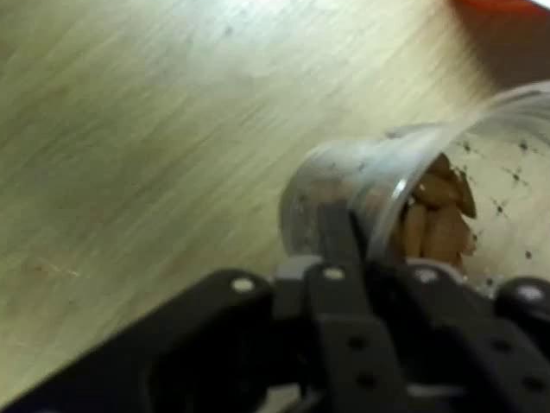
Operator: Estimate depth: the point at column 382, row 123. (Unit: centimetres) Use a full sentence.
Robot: In this image, the depth of the point at column 382, row 123 is roughly 33.5 centimetres.
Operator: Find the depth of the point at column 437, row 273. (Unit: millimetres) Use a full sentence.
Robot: The distance from the camera to the point at column 437, row 273 is 132 millimetres.
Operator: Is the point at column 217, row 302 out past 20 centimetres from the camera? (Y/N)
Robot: N
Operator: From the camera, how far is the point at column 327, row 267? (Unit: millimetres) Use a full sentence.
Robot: The range from the camera to the point at column 327, row 267 is 132 millimetres.
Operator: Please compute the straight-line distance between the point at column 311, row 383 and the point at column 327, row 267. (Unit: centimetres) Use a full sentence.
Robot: As the crow flies, the point at column 311, row 383 to the point at column 327, row 267 is 3.1 centimetres.
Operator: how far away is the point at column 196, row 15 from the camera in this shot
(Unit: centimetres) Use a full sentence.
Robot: The point at column 196, row 15 has a depth from the camera of 32.7 centimetres.
